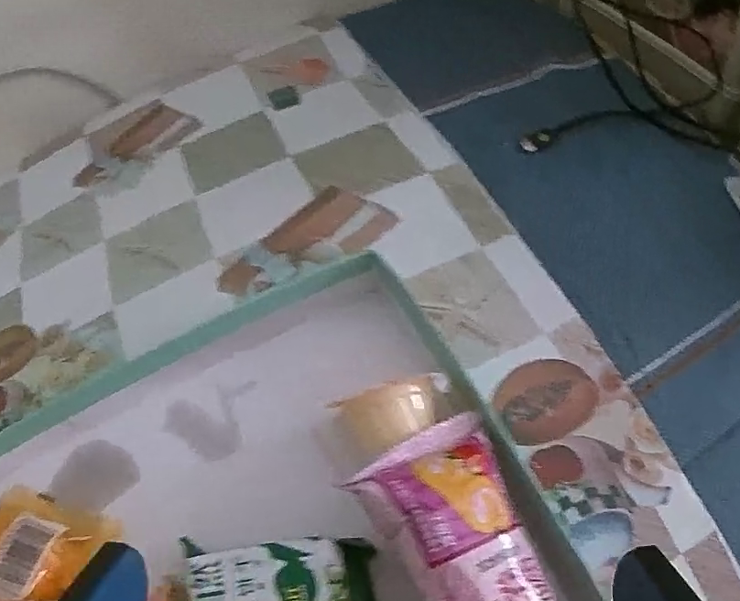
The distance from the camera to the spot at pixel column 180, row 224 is 32.7 centimetres.
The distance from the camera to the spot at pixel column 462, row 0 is 46.1 centimetres.
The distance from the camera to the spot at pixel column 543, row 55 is 39.8 centimetres.
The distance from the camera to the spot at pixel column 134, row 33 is 38.9 centimetres.
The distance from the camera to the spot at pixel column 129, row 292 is 30.3 centimetres.
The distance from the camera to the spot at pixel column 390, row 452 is 19.4 centimetres.
